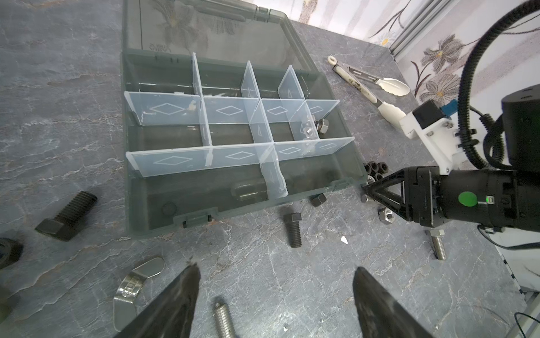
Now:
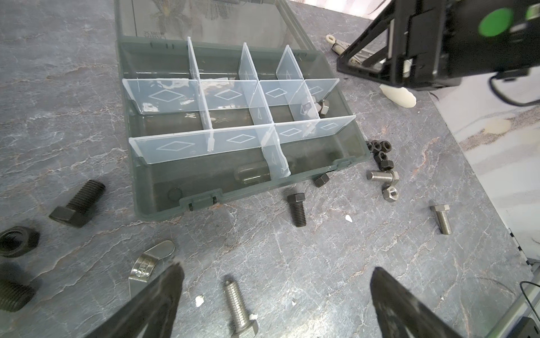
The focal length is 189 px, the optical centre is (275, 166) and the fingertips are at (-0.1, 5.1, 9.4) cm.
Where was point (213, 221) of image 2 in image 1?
[206, 239]
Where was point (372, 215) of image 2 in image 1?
[368, 237]
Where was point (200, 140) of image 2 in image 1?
[199, 156]
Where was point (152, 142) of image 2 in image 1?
[150, 157]
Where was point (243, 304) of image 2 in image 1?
[233, 329]
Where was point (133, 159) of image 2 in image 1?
[129, 172]
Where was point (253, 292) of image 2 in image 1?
[243, 316]
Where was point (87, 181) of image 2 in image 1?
[79, 192]
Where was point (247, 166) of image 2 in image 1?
[244, 182]
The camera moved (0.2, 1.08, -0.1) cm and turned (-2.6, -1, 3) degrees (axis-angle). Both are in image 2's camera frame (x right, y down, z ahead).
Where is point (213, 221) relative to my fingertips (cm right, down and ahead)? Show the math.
Match in image 1: (206, 239)
Lens distortion: small, but non-square pixels can throw off triangulation
Depth by eye ≈ 22.2 cm
Right of the camera ≈ -7.4 cm
Down from the camera ≈ 6.0 cm
From the fingertips = (right, down, depth) - fingertips = (-7.4, 6.0, 22.2) - (-0.1, 5.1, 9.4) = (-7.3, 0.9, 12.8) cm
Between the fingers? no
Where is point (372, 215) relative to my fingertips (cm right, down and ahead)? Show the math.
Match in image 1: (368, 237)
Lens distortion: small
With the camera's turn undone = (368, 237) rotated by (2.6, 1, -3) degrees = (374, 223)
Shift in y = 223 - 215 = 8 px, too small to triangulate
Depth by eye ≈ 30.8 cm
Right of the camera ≈ 15.8 cm
Down from the camera ≈ 7.3 cm
From the fingertips = (right, down, depth) - fingertips = (15.8, 7.3, 30.8) - (-0.1, 5.1, 9.4) = (15.9, 2.2, 21.4) cm
Between the fingers? no
